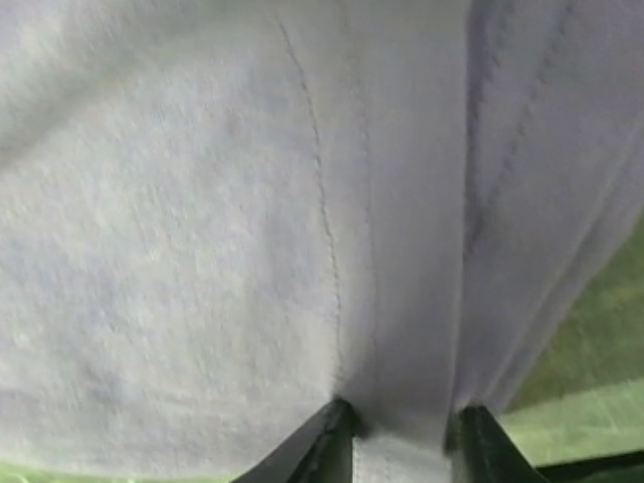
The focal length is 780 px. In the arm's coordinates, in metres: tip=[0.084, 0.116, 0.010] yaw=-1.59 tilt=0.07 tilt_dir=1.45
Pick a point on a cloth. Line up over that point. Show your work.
Cloth: pixel (176, 152)
Where the gripper would land: (403, 423)
Gap right in the image ≈ -0.028 m
Gap up in the image ≈ 0.063 m
Image right, in the arm's axes = (cos(yaw), sin(yaw)) = (cos(-1.59), sin(-1.59)) = (-0.019, -1.000)
Image up, in the arm's axes = (-sin(yaw), cos(yaw)) = (1.000, -0.019)
Move = gap right × image right + gap up × image up = -0.028 × (-0.019, -1.000) + 0.063 × (1.000, -0.019) = (0.064, 0.027) m
Target = tip + move = (0.084, 0.116) + (0.064, 0.027) = (0.148, 0.143) m
Length of the move = √(0.064² + 0.027²) = 0.069 m
Lined up already (within 0.02 m)? 0.069 ≥ 0.02, so no
